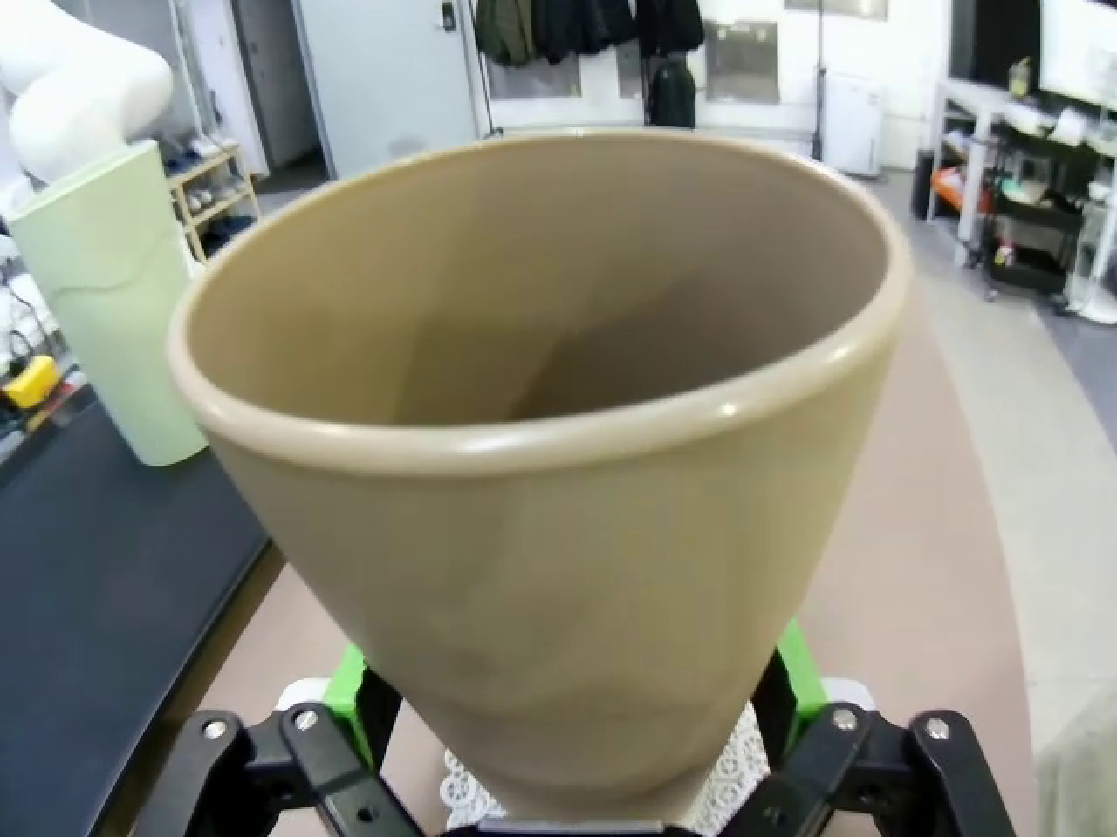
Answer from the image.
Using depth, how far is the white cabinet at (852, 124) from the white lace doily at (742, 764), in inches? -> 147.1
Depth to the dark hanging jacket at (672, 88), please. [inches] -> 122.5
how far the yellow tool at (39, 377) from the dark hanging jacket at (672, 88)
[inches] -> 133.5
